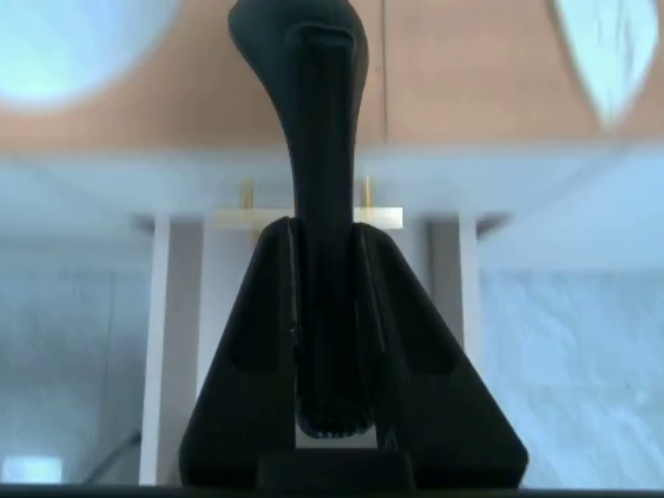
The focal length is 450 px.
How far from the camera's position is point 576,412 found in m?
0.94

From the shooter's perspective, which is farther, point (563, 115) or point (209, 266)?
point (209, 266)

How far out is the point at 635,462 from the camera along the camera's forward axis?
931 millimetres

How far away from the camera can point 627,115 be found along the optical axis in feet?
0.79

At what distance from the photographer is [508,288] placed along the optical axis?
3.111 ft

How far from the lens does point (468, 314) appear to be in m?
0.45

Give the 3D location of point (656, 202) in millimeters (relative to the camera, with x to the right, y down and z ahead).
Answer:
(253, -37, 376)

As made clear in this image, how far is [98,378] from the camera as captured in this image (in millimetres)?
929

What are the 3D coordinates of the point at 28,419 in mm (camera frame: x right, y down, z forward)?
(-662, 373, 924)

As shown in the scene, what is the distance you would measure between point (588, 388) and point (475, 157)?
0.87m

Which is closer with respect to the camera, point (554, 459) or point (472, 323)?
point (472, 323)

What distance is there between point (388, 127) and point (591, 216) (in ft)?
0.93

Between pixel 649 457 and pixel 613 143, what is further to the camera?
pixel 649 457

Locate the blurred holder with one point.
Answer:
[25, 50]

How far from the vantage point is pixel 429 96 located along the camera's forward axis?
23.8 cm

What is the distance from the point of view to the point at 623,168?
0.28 m

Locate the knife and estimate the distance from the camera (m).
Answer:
(605, 51), 0.245 m

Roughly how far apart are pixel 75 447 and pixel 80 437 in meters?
0.02

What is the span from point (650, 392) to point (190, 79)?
3.461ft
